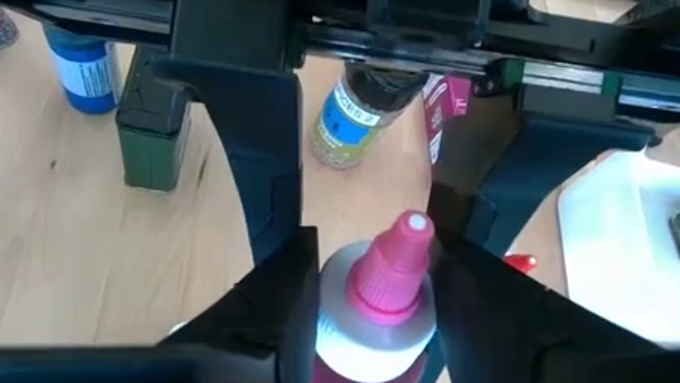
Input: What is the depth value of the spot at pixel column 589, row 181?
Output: 370 mm
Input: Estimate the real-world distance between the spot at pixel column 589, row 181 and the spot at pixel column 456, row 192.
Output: 292 mm
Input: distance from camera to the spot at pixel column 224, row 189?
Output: 320 mm
